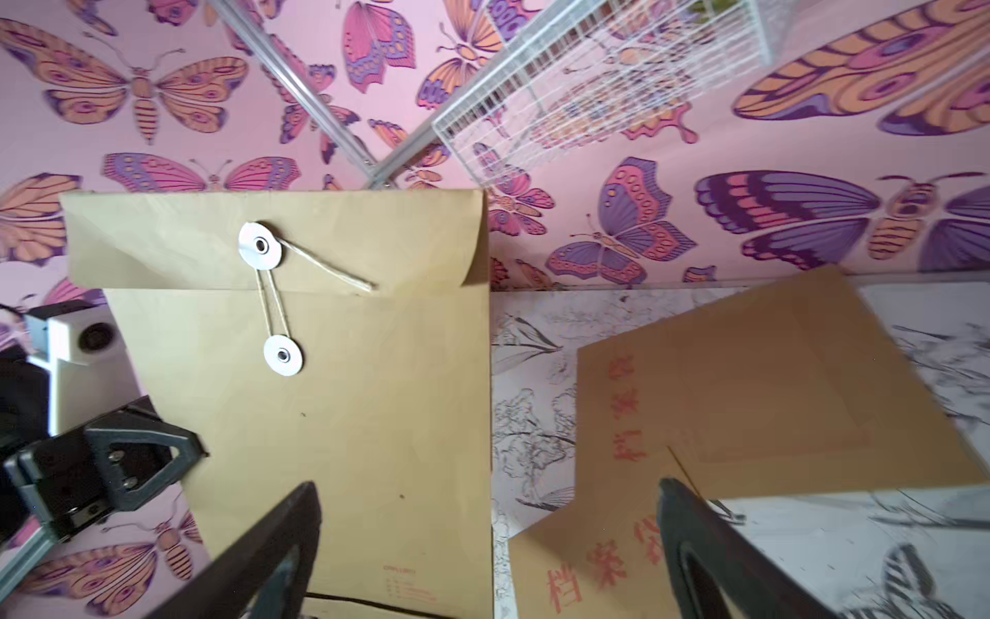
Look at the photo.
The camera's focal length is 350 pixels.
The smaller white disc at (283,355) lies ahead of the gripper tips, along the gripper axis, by 10.7 cm.
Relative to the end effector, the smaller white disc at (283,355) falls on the left.
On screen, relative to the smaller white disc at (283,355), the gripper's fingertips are lower.
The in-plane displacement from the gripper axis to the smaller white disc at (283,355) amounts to 12.1 cm left and 2.9 cm down.
